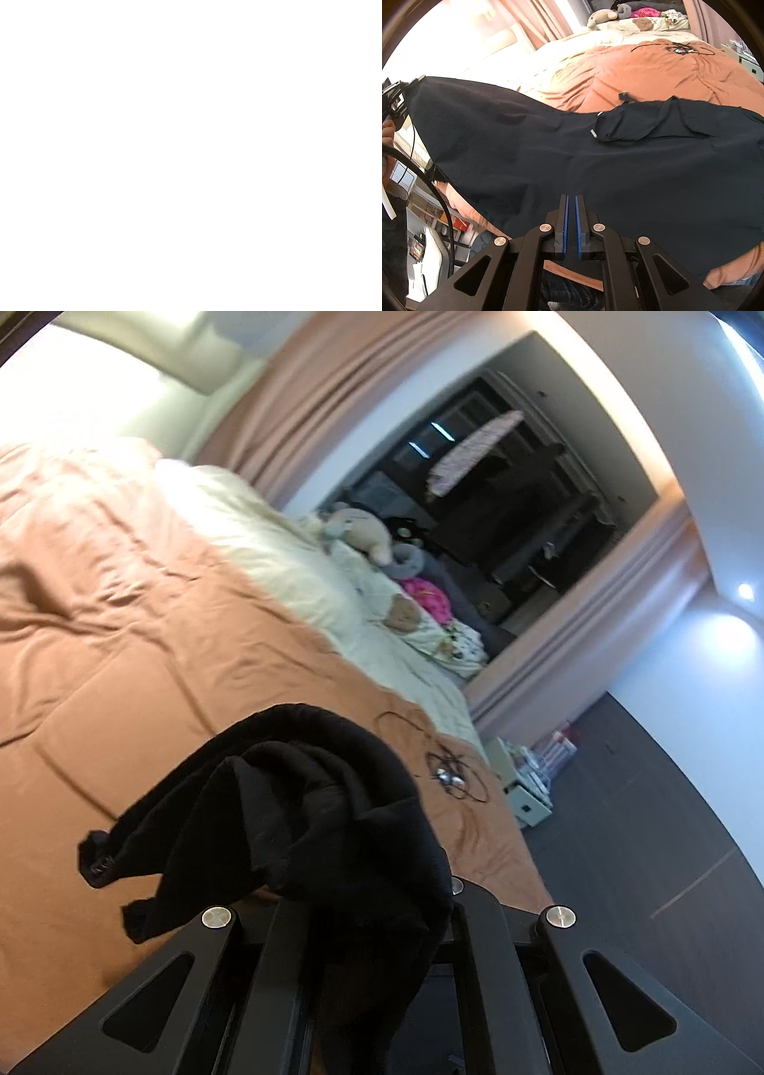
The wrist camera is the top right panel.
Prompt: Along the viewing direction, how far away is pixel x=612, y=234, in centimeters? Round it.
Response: Roughly 7cm from the viewpoint.

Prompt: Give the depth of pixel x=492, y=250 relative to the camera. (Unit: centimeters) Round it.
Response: Depth: 6cm.

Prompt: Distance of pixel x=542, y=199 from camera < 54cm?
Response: Yes.

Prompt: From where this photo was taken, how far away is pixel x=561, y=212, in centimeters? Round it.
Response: Its depth is about 9cm.

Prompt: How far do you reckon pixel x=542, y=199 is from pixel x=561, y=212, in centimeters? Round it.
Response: ~16cm

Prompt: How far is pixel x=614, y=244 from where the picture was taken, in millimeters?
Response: Maybe 65mm.

